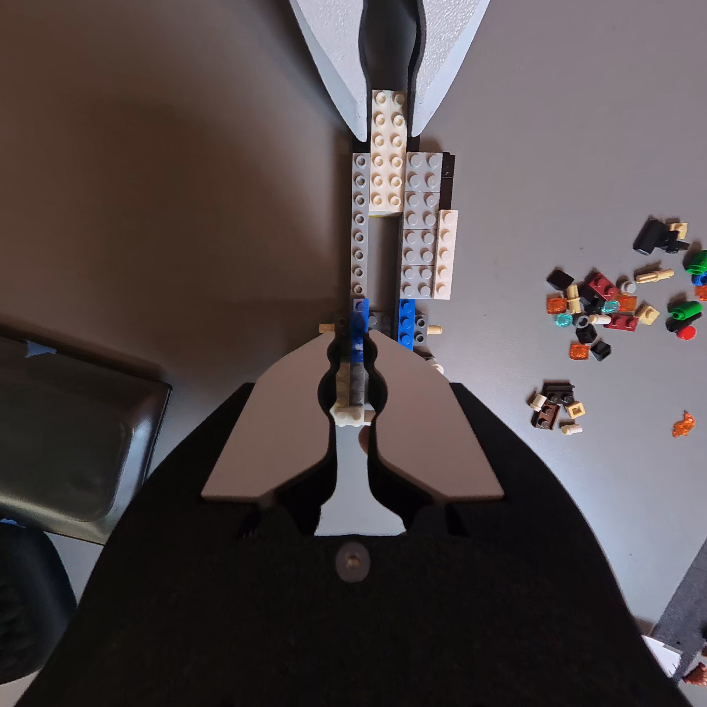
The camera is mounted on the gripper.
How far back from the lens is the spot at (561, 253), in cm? 16.0
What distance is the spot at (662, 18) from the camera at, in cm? 13.6
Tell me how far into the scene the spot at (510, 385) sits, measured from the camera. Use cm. 17.6
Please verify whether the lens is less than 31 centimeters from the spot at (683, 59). yes
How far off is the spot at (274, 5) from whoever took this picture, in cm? 13.0
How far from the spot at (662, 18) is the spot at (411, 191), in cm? 14.0
